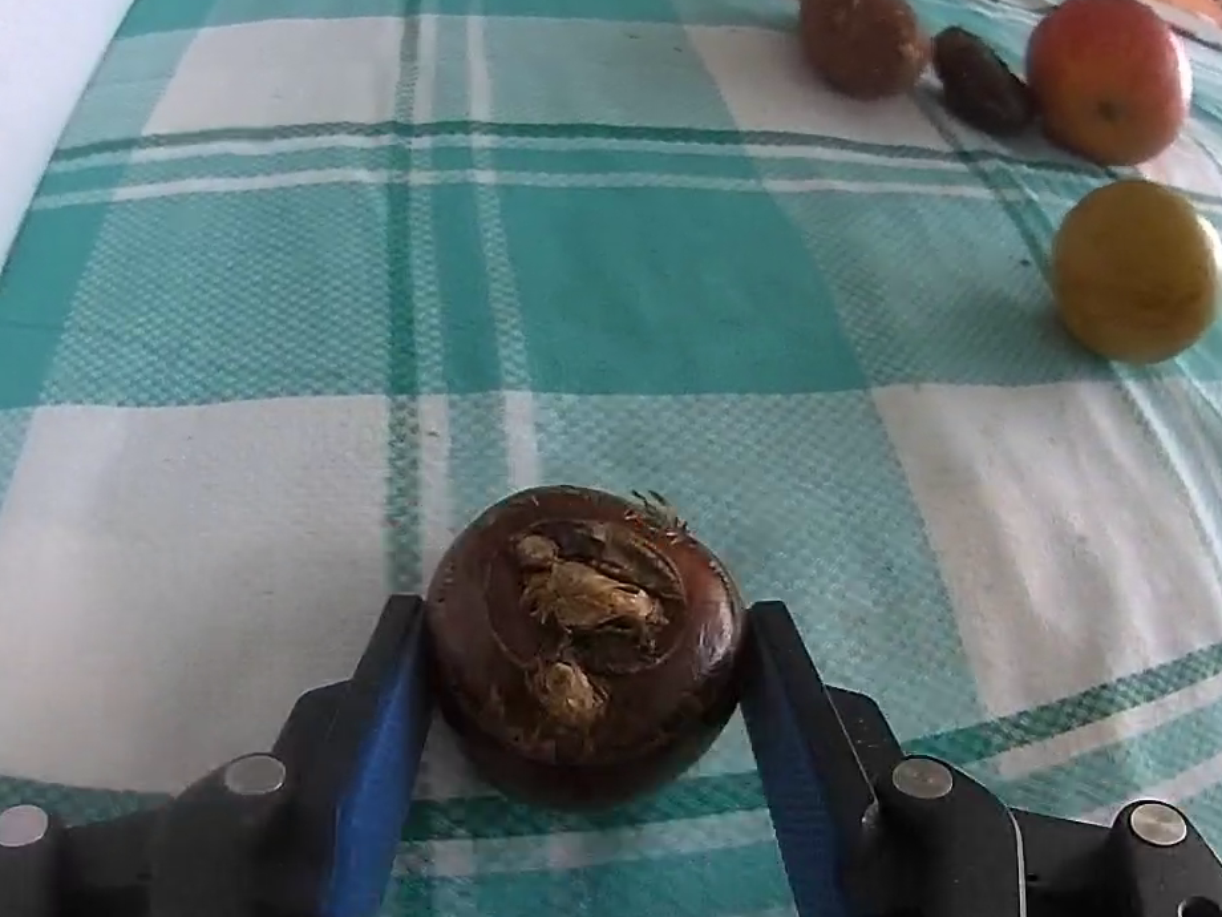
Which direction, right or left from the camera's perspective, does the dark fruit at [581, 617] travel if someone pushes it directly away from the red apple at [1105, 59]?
left
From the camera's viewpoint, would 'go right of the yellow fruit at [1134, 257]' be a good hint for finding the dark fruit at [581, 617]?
no
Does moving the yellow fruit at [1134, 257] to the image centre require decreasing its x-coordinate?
yes
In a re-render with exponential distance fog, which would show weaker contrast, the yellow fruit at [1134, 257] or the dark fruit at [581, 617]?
the yellow fruit
